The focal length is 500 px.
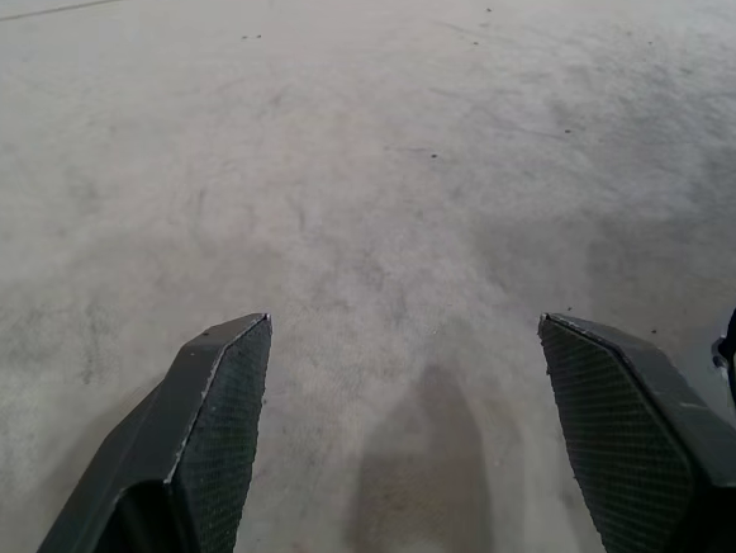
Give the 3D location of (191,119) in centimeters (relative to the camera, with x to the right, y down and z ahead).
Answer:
(-6.3, -5.7, 18.0)

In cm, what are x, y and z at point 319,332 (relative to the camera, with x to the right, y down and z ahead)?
(-1.2, 1.4, 12.7)

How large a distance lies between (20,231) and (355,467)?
0.373 feet

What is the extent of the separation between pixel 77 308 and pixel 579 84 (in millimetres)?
221

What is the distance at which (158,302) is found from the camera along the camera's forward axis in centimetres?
12.8

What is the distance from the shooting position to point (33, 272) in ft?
0.426

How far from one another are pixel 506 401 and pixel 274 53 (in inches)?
6.95

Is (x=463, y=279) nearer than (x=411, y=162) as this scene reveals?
Yes

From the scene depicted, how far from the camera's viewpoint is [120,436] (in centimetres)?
6.4

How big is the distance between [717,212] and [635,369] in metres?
0.139

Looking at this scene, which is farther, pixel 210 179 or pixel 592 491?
pixel 210 179

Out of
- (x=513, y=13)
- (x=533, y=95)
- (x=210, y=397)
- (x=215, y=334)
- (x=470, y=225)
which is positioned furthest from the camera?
(x=513, y=13)

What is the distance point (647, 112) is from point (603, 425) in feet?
0.619

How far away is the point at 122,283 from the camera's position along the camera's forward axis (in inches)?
5.13

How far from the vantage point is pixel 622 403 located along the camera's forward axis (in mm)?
73

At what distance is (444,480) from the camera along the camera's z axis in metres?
0.106

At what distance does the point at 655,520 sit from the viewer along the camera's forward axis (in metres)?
0.064

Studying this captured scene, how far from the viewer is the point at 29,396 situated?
10.8 cm

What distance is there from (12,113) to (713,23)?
367mm

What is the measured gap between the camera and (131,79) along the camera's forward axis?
19.4cm

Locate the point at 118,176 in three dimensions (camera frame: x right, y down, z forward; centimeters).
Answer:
(-7.8, -3.1, 15.7)

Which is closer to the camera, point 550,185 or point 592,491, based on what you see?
point 592,491

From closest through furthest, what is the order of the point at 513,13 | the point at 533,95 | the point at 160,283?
the point at 160,283, the point at 533,95, the point at 513,13
